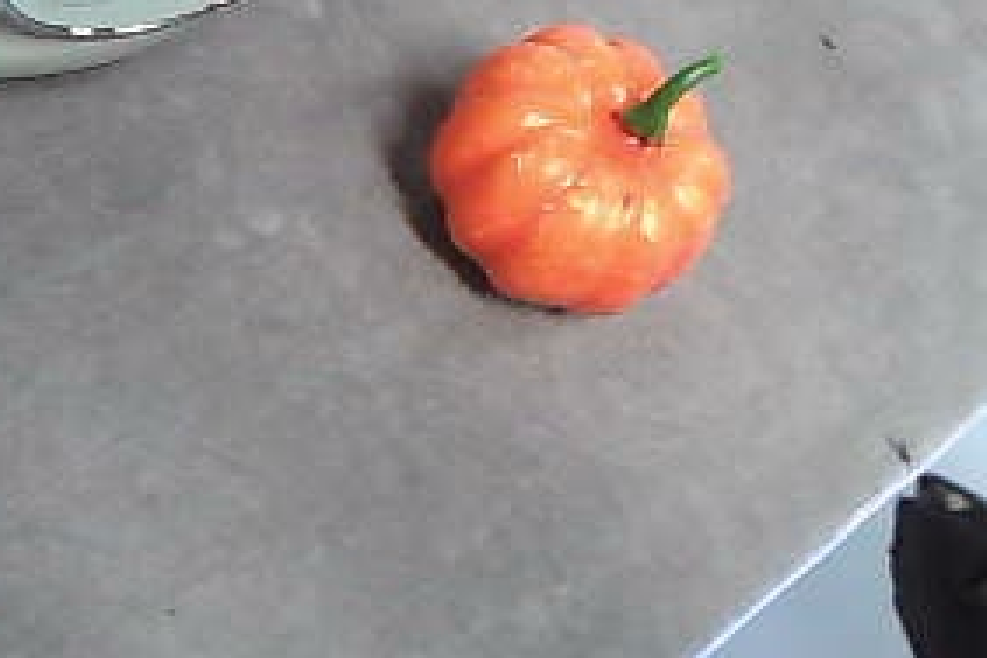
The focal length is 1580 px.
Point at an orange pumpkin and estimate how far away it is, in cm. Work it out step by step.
Position in the image: (579, 169)
Edges: (439, 136), (722, 202)
Size in pixels = √((722 - 439)² + (202 - 136)²) = 291 px
True size ≈ 8.3 cm
Depth = focal length × true size / size in pixels = 1580 × 8.3 / 291 = 45.1 cm
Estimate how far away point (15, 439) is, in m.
0.375
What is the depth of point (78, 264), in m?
0.407
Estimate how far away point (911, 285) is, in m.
0.518
